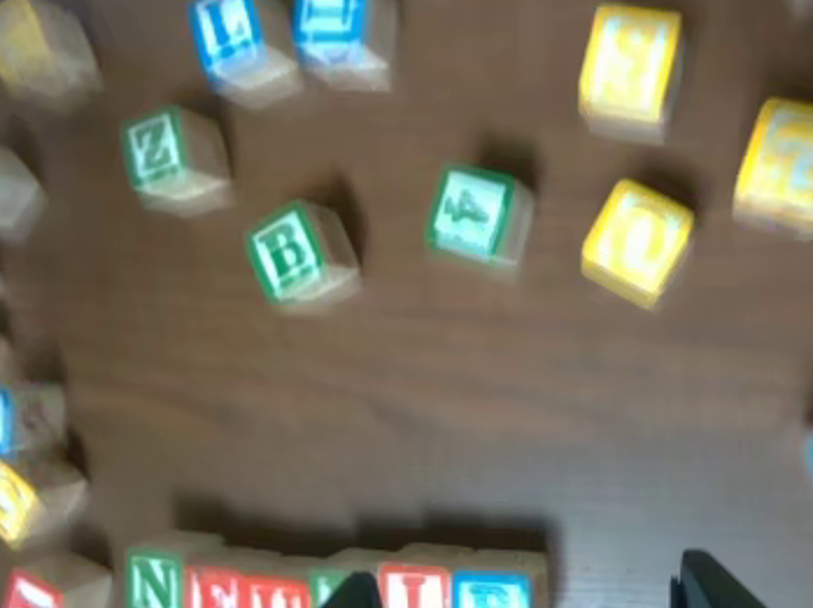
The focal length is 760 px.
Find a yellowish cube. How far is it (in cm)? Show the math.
Location: (637, 243)
Edge pixels: (598, 221), (676, 263)
Size in pixels = √((676 - 598)² + (263 - 221)²) = 89 px
Physical size ≈ 3.0 cm
Distance from the camera = focal length · physical size / size in pixels = 760 · 3.0 / 89 = 25.6 cm
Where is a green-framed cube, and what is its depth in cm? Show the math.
Location: (481, 203)
Edge pixels: (469, 257), (493, 172)
Size in pixels = √((493 - 469)² + (257 - 172)²) = 88 px
Physical size ≈ 3.2 cm
Distance from the camera = focal length · physical size / size in pixels = 760 · 3.2 / 88 = 27.6 cm
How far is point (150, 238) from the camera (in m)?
0.357
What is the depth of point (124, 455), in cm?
36.2
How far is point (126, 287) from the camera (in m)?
0.361
